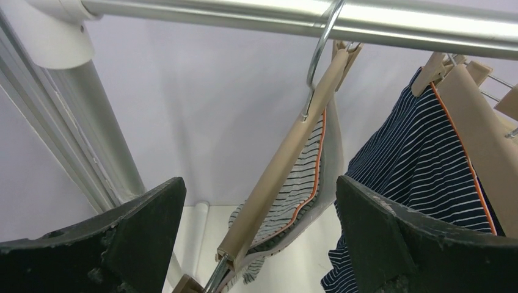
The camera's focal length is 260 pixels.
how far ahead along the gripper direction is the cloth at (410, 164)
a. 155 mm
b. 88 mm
b. 88 mm

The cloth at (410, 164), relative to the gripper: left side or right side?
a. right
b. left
a. right

